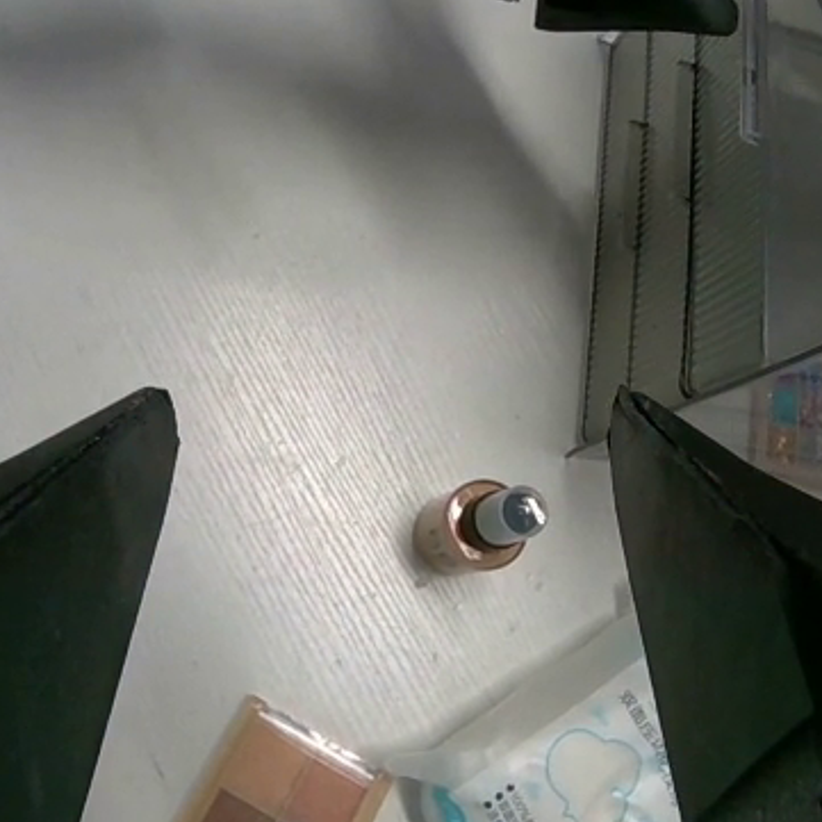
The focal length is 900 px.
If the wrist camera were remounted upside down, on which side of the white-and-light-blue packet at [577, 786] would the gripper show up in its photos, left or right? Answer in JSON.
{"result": "right"}
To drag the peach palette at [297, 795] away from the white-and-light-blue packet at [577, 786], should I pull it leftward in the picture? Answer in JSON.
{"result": "yes"}
